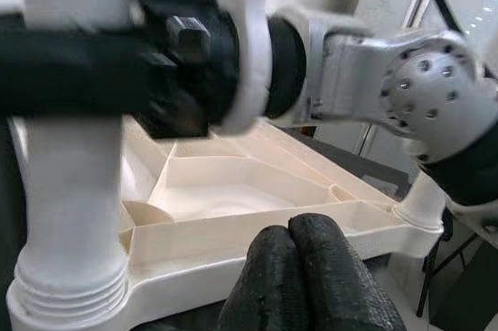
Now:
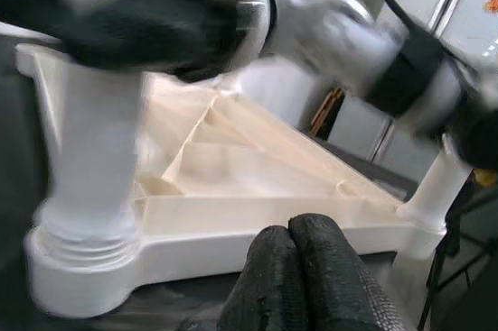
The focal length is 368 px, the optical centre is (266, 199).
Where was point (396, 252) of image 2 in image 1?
[393, 254]
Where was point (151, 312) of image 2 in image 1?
out of view
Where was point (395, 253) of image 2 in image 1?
[393, 254]
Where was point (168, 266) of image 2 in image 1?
[164, 304]
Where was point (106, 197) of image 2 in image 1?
[89, 245]
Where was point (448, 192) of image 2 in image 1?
hidden
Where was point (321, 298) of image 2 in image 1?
on the gripper
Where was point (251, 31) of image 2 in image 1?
moved
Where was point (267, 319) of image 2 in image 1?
on the gripper
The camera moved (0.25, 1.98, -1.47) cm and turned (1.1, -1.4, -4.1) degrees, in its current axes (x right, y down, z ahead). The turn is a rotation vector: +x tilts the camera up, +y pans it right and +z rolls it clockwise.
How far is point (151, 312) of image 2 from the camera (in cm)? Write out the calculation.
Same point in image 1: out of view, so can't triangulate
Estimated depth ≈ 22.1 cm
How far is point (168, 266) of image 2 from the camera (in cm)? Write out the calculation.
Same point in image 1: (164, 304)
Lens distortion: small
Corrected for the turn = (164, 304) rotated by (-1.1, 1.4, 4.1) degrees = (166, 304)
Shift in y = 304 − 266 = 38 px
Pixels from centre = 304 − 199 = 105 px
Depth = (focal length × move down − pixels from centre × move ahead) ÷ shift = (368 × 1.98 − 105 × (-1.47)) ÷ 38 = (728.64 − (-154.35)) ÷ 38 = 882.99 ÷ 38 = 23.2 cm
